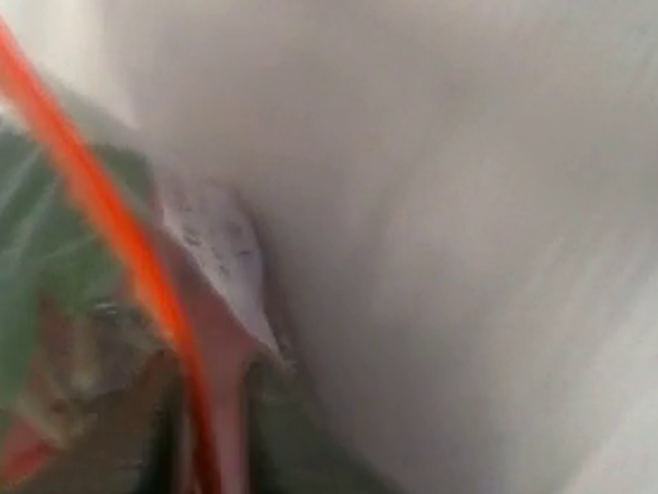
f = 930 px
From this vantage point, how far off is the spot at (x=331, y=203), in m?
Close to 0.24 meters.
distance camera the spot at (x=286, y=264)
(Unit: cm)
Its depth is about 25 centimeters.
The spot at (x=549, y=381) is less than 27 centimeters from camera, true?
yes
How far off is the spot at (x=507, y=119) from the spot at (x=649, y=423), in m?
That's roughly 0.07 meters.
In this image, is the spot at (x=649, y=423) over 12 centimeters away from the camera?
yes
